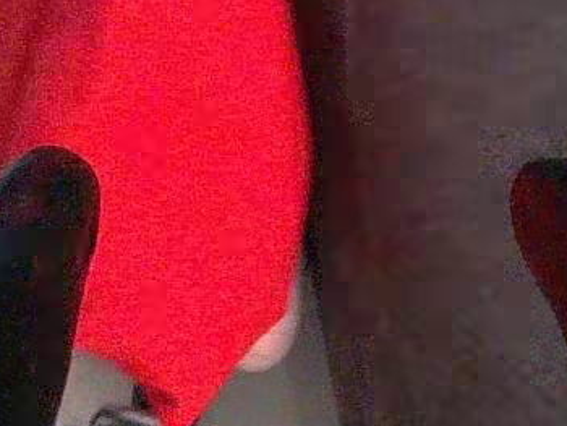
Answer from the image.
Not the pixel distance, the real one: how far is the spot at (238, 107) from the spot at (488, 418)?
The distance is about 166mm.
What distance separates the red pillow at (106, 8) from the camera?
The depth is 171mm.
